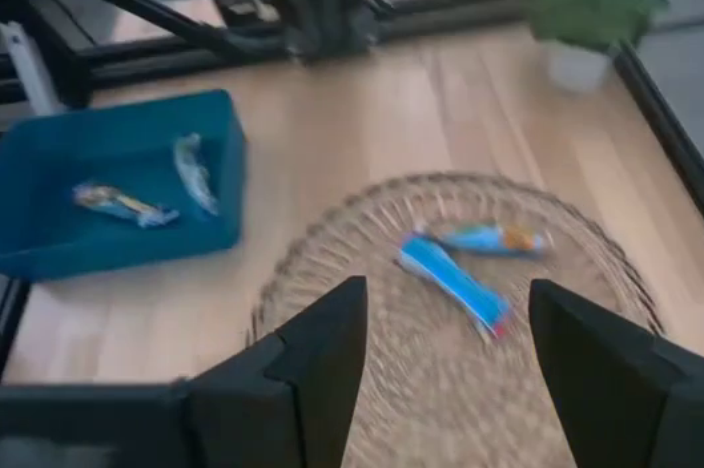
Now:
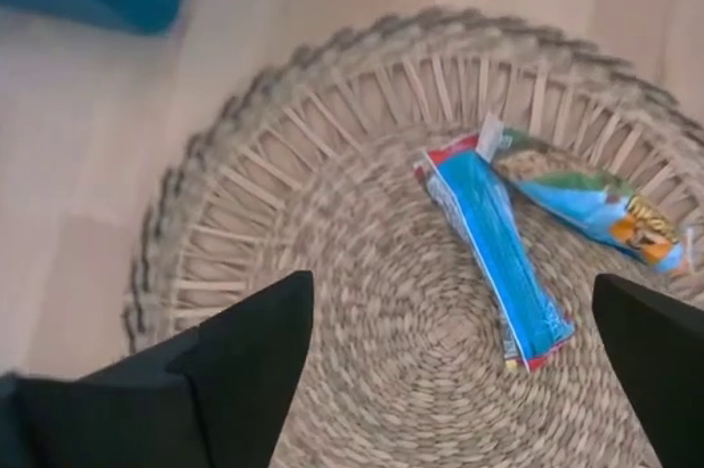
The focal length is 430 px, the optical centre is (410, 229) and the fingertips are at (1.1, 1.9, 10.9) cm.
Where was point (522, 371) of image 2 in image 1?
[496, 342]
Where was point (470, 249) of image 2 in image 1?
[434, 282]
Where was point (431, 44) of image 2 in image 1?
[377, 201]
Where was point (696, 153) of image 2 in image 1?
[533, 197]
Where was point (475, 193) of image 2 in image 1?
[427, 256]
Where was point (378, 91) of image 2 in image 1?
[357, 231]
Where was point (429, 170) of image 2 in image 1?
[398, 256]
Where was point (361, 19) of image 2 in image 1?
[333, 202]
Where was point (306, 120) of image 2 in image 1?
[323, 258]
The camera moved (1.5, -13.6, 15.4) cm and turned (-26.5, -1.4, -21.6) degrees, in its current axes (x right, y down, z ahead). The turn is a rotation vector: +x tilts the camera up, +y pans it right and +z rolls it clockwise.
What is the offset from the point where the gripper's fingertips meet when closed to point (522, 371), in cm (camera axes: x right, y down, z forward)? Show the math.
Match in image 1: (496, 342)
Lens distortion: small
With the camera's turn undone = (496, 342) rotated by (26.5, 1.4, 21.6) degrees = (495, 170)
Disparity in y = 170 − 371 = -201 px
Pixels from centre = 170 − 229 = -59 px
Depth = (focal length × move down − pixels from centre × move ahead) ÷ disparity = (430 × (-13.6) − (-59) × 15.4) ÷ (-201) = (-5848 − (-908.6)) ÷ (-201) = -4939.4 ÷ (-201) = 24.6 cm
Right of the camera = (x − centre x) × depth ÷ focal length = (522 − 410) × 24.6 ÷ 430 = 6.4 cm
Down from the camera = (y − centre y) × depth ÷ focal length = (371 − 229) × 24.6 ÷ 430 = 8.1 cm
From the fingertips = (right, down, depth) − fingertips = (6.4, 8.1, 24.6) − (1.1, 1.9, 10.9) = (5.3, 6.2, 13.7) cm
Between the fingers? no
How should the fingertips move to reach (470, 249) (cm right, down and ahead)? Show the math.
Match in image 1: (434, 282)
Lens distortion: small
With the camera's turn undone = (434, 282) rotated by (26.5, 1.4, 21.6) degrees = (463, 90)
Disparity in y = 90 − 249 = -159 px
Pixels from centre = 90 − 229 = -139 px
Depth = (focal length × move down − pixels from centre × move ahead) ÷ disparity = (430 × (-13.6) − (-139) × 15.4) ÷ (-159) = (-5848 − (-2140.6)) ÷ (-159) = -3707.4 ÷ (-159) = 23.3 cm
Right of the camera = (x − centre x) × depth ÷ focal length = (470 − 410) × 23.3 ÷ 430 = 3.3 cm
Down from the camera = (y − centre y) × depth ÷ focal length = (249 − 229) × 23.3 ÷ 430 = 1.1 cm
From the fingertips = (right, down, depth) − fingertips = (3.3, 1.1, 23.3) − (1.1, 1.9, 10.9) = (2.2, -0.8, 12.4) cm
Between the fingers? no
